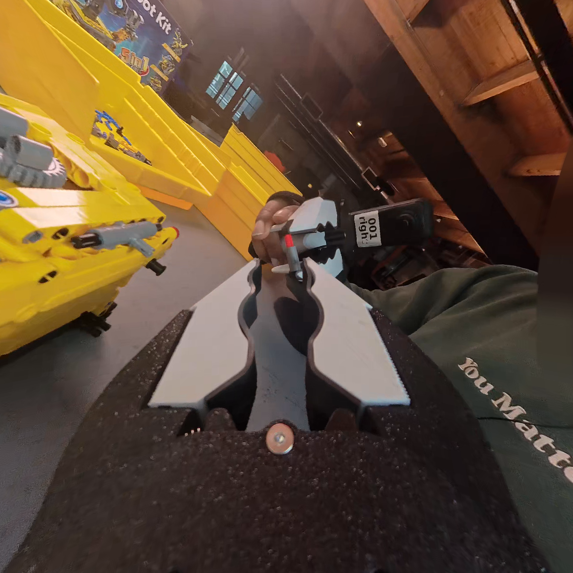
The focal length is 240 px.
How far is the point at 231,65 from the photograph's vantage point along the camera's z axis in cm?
390.5

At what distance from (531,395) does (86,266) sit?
1.081 feet

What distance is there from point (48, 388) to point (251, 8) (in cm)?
540.1

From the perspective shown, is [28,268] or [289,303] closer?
[28,268]

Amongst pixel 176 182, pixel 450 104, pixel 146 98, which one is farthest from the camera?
pixel 450 104

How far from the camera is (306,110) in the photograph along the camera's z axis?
14.883ft

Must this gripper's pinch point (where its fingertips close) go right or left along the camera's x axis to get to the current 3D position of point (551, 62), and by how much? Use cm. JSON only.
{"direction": "right", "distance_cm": 217.0}

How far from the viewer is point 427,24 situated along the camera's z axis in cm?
290.1

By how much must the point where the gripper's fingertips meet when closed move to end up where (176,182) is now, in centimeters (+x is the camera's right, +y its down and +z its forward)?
(-16.0, -13.6, 19.6)

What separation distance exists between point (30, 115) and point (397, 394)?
6.95 inches

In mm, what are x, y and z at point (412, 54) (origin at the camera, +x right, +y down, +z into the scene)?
(1578, -2900, 3001)

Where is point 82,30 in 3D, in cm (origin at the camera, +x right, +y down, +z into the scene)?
(-31.6, -39.6, 37.2)

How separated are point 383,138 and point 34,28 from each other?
5879 mm

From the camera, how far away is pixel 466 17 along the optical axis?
2599 millimetres

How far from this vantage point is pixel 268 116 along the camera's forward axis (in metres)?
4.54

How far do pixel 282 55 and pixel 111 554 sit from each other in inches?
213.51

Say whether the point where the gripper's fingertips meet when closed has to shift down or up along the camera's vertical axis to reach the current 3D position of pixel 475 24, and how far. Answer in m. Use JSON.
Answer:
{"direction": "up", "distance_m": 2.812}

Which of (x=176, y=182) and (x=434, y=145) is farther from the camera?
(x=434, y=145)

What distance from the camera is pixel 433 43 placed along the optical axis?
9.738 ft

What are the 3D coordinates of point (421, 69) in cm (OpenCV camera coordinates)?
(171.9, -275.6, 306.0)

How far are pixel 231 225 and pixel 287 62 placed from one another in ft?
16.47

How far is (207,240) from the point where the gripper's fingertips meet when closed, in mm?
303

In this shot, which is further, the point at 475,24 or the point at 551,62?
the point at 475,24

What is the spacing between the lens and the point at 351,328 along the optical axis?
0.09 m

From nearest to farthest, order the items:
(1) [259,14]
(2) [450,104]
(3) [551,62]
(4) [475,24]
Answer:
1. (3) [551,62]
2. (4) [475,24]
3. (2) [450,104]
4. (1) [259,14]

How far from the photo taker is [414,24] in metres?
2.91

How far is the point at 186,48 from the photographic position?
52.4 centimetres
